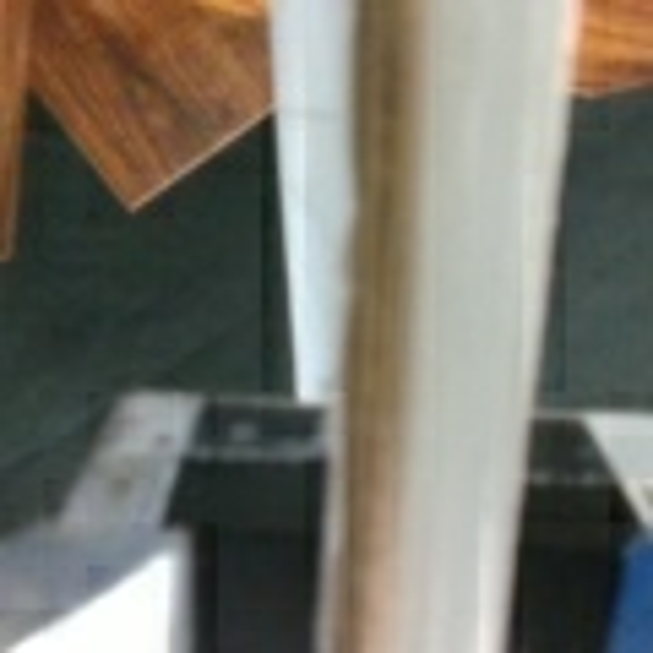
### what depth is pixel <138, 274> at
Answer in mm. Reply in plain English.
Along the camera's viewing axis, pixel <138, 274> is 624 mm out.

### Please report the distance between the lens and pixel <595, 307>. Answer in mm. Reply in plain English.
From the viewpoint of this photo, pixel <595, 307> is 593 mm away.

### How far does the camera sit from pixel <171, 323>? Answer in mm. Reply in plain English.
In this image, the depth of pixel <171, 323> is roughly 637 mm.

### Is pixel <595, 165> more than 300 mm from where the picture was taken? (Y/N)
Y

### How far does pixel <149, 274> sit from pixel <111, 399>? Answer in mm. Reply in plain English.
From pixel <111, 399> to pixel <149, 274> it is 112 mm.

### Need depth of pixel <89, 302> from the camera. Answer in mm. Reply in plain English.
The camera sees pixel <89, 302> at a depth of 633 mm.

